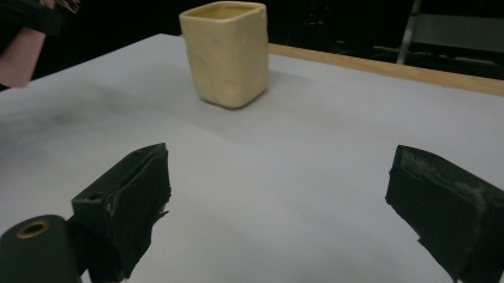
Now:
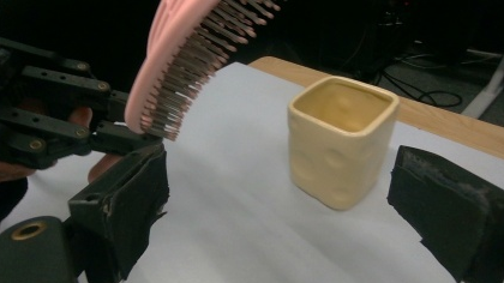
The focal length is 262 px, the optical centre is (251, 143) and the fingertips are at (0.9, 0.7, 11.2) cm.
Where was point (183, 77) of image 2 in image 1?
out of view
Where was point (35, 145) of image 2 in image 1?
out of view
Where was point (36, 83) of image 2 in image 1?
out of view
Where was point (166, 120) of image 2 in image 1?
out of view
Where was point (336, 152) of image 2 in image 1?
[216, 42]
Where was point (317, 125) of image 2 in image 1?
[199, 20]
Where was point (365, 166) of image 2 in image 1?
[244, 57]
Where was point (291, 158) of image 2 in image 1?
[193, 74]
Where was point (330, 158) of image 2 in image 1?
[213, 50]
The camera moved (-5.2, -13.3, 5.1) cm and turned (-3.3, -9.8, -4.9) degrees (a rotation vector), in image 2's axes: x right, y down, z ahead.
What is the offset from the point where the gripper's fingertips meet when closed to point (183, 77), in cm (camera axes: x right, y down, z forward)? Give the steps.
Same point in image 1: out of view, so can't triangulate
Depth by eye ≈ 13.7 cm
Right of the camera = (x − centre x) × depth / focal length = (183 − 251) × 13.7 / 262 = -3.6 cm
Down from the camera = (y − centre y) × depth / focal length = (77 − 143) × 13.7 / 262 = -3.5 cm
Offset = (right, down, depth) − fingertips = (-3.6, -3.5, 13.7) − (0.9, 0.7, 11.2) = (-4.5, -4.2, 2.5) cm
Is that point where the fingertips would close? no
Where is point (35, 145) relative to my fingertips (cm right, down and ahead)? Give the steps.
Same point in image 1: out of view, so can't triangulate
Depth by eye ≈ 14.3 cm
Right of the camera = (x − centre x) × depth / focal length = (35 − 251) × 14.3 / 262 = -11.8 cm
Down from the camera = (y − centre y) × depth / focal length = (145 − 143) × 14.3 / 262 = 0.1 cm
Offset = (right, down, depth) − fingertips = (-11.8, 0.1, 14.3) − (0.9, 0.7, 11.2) = (-12.7, -0.6, 3.1) cm
Is that point where the fingertips would close? no
